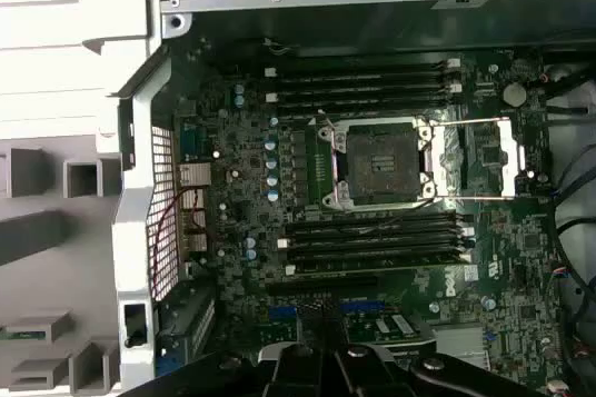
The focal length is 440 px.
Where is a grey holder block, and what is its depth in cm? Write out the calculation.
Position in the image: (35, 375)
Edges: (37, 359), (38, 389)
Size in pixels = sqrt((38 - 37)^2 + (389 - 359)^2) = 30 px
Actual size ≈ 2.4 cm
Depth = focal length * actual size / size in pixels = 440 * 2.4 / 30 = 35.2 cm
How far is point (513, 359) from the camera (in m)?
0.36
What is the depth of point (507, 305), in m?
0.36
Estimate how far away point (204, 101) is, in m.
0.36
